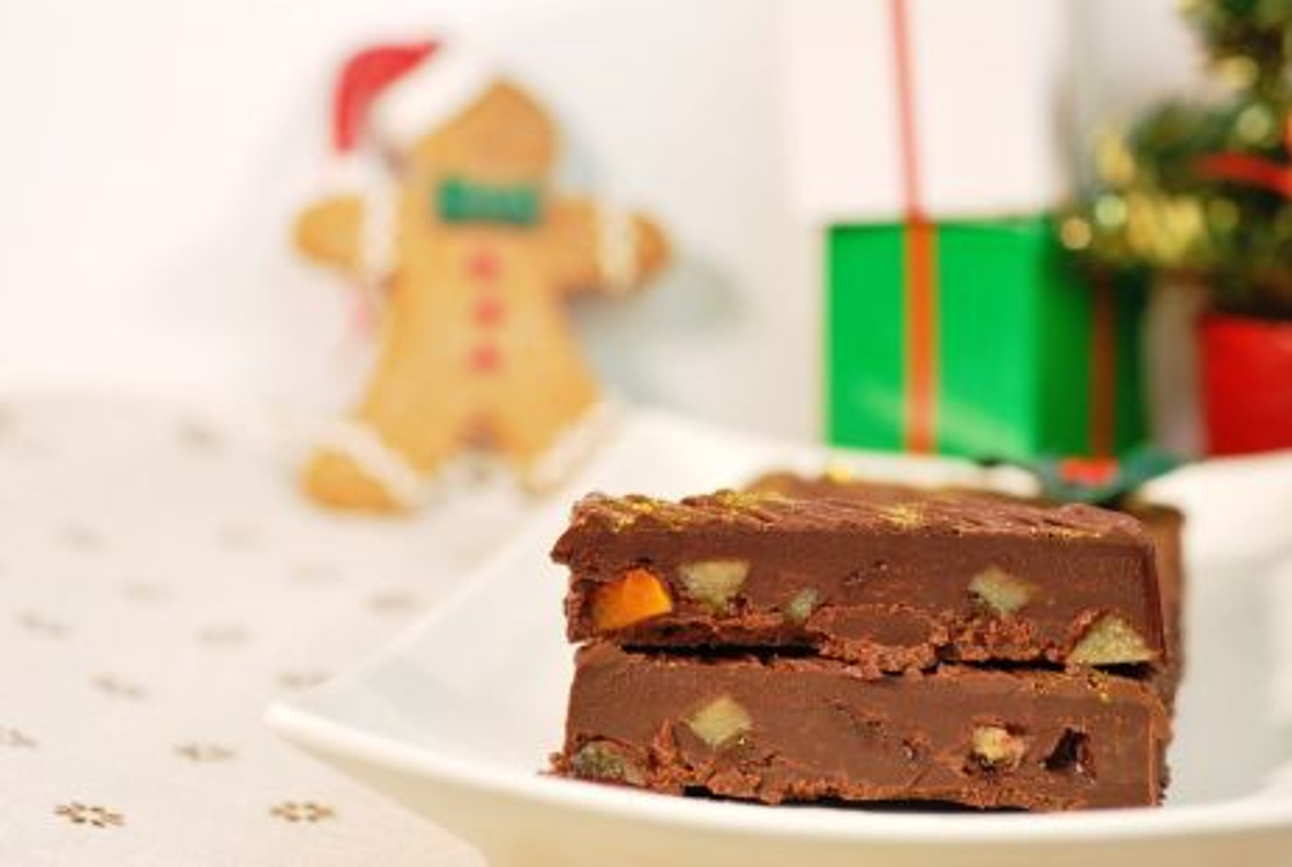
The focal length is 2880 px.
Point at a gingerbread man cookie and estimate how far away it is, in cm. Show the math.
Position in the image: (460, 275)
Edge pixels: (409, 504), (465, 57)
Apparent size = √((465 - 409)² + (504 - 57)²) = 450 px
Actual size ≈ 8.4 cm
Distance = focal length · actual size / apparent size = 2880 · 8.4 / 450 = 53.8 cm
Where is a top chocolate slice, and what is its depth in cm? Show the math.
Position in the image: (865, 577)
Edge pixels: (552, 555), (1156, 594)
Apparent size = √((1156 - 552)² + (594 - 555)²) = 605 px
Actual size ≈ 7.5 cm
Distance = focal length · actual size / apparent size = 2880 · 7.5 / 605 = 35.7 cm
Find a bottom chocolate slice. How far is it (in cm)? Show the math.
Position in the image: (862, 734)
Edge pixels: (571, 717), (1164, 745)
Apparent size = √((1164 - 571)² + (745 - 717)²) = 594 px
Actual size ≈ 7.4 cm
Distance = focal length · actual size / apparent size = 2880 · 7.4 / 594 = 35.9 cm
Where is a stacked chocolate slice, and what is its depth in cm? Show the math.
Position in the image: (868, 647)
Edge pixels: (571, 636), (1164, 664)
Apparent size = √((1164 - 571)² + (664 - 636)²) = 594 px
Actual size ≈ 7.4 cm
Distance = focal length · actual size / apparent size = 2880 · 7.4 / 594 = 35.9 cm
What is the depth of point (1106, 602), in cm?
35.5
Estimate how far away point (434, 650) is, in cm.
38.9
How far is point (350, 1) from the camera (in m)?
0.580
